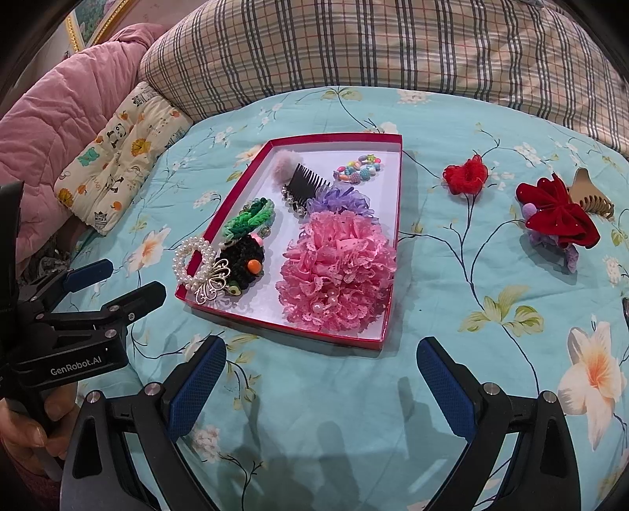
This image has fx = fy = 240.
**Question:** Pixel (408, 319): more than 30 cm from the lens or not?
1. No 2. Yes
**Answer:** 1

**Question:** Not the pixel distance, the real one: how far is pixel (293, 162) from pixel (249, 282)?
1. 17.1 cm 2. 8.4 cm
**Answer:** 1

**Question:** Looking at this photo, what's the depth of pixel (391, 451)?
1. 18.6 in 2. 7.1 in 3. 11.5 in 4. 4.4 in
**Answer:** 4

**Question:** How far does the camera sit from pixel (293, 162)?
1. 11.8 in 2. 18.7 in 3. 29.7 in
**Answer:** 1

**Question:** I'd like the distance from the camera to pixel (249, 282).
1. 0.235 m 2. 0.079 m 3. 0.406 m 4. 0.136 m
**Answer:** 1

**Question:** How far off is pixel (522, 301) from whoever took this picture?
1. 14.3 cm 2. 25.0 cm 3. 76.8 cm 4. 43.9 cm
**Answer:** 1

